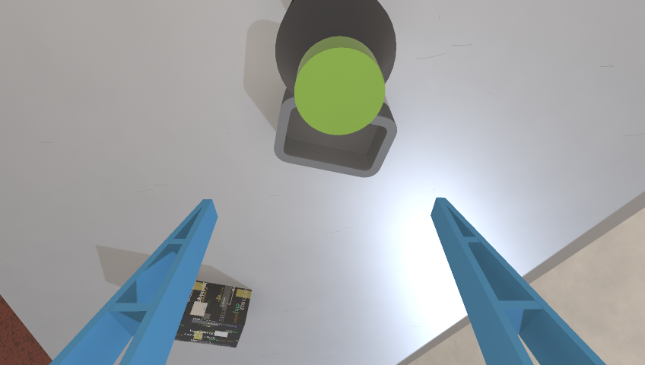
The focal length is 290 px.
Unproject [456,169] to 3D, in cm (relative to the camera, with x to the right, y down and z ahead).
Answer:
(13.2, -1.3, 28.2)

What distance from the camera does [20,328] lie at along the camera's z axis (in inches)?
26.97

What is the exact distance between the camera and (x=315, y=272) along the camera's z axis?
40.1 centimetres

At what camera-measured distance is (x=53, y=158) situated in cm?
27.4

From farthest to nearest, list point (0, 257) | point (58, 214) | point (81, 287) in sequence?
1. point (81, 287)
2. point (0, 257)
3. point (58, 214)

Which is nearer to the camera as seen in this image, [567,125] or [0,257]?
[567,125]

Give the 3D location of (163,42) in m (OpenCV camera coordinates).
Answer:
(-0.115, -0.102, 0.207)

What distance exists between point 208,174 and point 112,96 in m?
0.100

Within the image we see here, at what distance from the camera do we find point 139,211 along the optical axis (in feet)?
1.056

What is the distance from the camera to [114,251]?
0.370 metres

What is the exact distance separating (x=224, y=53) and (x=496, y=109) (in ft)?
0.733

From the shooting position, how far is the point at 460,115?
244 millimetres

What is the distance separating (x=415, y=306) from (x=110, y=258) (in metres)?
0.451

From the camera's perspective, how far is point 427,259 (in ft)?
1.248

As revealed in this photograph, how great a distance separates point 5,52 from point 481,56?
1.158 feet

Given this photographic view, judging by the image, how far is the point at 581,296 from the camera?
1.580ft

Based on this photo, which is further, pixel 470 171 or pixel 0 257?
pixel 0 257
